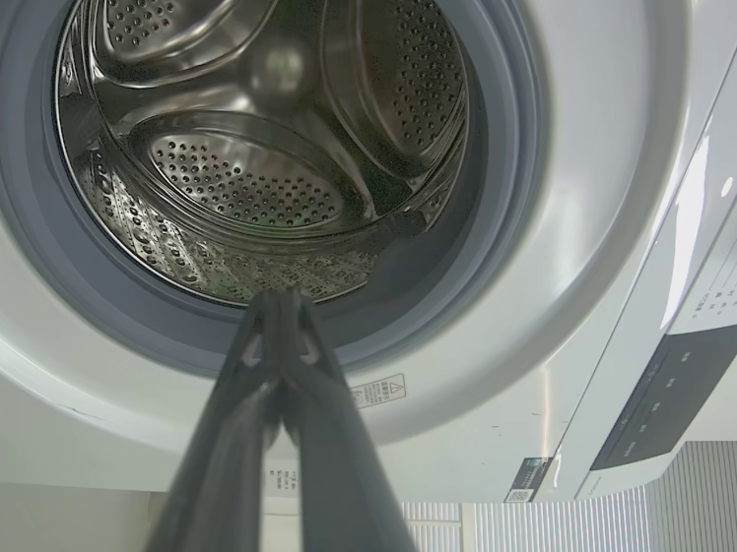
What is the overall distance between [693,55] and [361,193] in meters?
0.503

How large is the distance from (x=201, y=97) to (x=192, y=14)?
10.1cm

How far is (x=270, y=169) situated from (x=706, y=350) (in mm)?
540

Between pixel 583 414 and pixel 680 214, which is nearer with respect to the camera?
pixel 680 214

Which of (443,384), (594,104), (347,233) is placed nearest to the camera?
(594,104)

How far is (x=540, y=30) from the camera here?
274 millimetres

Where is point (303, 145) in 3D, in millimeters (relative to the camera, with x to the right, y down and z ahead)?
(-93, -186, 689)

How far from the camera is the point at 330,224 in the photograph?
0.768 metres

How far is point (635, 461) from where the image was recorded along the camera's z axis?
46.9 cm

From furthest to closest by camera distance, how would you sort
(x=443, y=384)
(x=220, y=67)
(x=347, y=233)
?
(x=347, y=233) → (x=220, y=67) → (x=443, y=384)

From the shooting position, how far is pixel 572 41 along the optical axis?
0.279 meters

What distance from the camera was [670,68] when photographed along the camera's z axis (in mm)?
277

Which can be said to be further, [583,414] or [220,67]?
[220,67]

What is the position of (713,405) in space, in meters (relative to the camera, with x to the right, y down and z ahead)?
(0.291, 0.111, 0.457)

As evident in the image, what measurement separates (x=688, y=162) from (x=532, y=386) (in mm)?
181

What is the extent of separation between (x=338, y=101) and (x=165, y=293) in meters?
0.380

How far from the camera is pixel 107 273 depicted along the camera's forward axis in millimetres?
360

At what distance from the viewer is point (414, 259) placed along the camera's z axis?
0.388m

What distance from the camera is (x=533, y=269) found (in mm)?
353

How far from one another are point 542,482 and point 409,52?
50.8 centimetres

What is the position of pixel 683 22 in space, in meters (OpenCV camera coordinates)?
(0.156, -0.127, 0.264)

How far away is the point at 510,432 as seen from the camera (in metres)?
0.418

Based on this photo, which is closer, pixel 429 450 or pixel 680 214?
pixel 680 214
